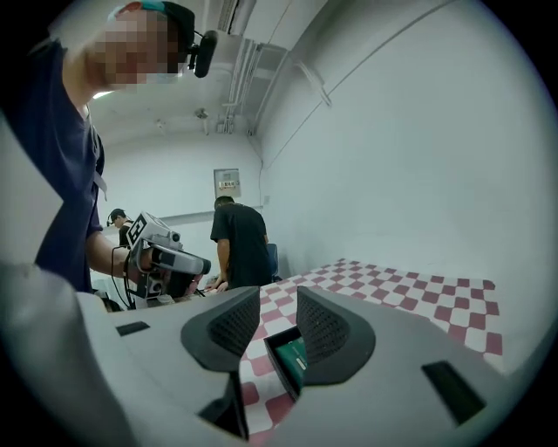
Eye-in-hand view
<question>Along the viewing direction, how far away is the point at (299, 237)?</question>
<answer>1.600 metres</answer>
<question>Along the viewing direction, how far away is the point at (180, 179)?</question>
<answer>1.886 metres</answer>
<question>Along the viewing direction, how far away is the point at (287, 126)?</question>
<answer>1.441 metres</answer>
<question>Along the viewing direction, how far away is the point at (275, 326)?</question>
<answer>0.407 metres</answer>
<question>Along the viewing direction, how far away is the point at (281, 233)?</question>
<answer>2.074 metres</answer>
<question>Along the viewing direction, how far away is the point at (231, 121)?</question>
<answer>1.912 metres</answer>
